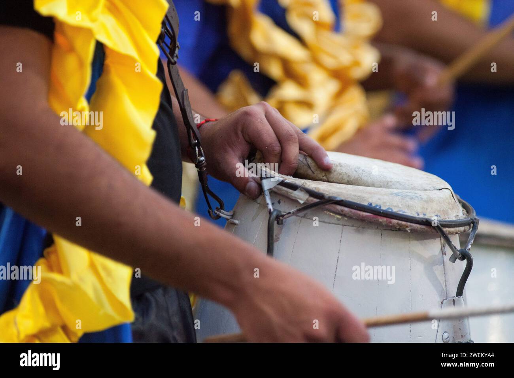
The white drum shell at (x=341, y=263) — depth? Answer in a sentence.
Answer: The white drum shell at (x=341, y=263) appears at a camera distance of 46.0in.
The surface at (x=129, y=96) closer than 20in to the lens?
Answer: No.
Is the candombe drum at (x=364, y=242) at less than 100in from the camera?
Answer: Yes.
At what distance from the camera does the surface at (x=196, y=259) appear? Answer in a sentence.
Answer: Judging by eye, the surface at (x=196, y=259) is 37.6in from the camera.
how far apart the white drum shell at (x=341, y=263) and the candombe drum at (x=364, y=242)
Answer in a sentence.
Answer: The actual distance between the white drum shell at (x=341, y=263) and the candombe drum at (x=364, y=242) is close to 1.5in.
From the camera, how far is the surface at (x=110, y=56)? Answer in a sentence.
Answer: The surface at (x=110, y=56) has a depth from the camera of 43.6in.
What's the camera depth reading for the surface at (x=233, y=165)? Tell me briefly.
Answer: Measured from the camera, the surface at (x=233, y=165) is 50.5in away.
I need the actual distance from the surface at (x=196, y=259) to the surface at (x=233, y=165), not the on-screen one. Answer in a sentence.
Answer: The real-world distance between the surface at (x=196, y=259) and the surface at (x=233, y=165) is approximately 13.5in.
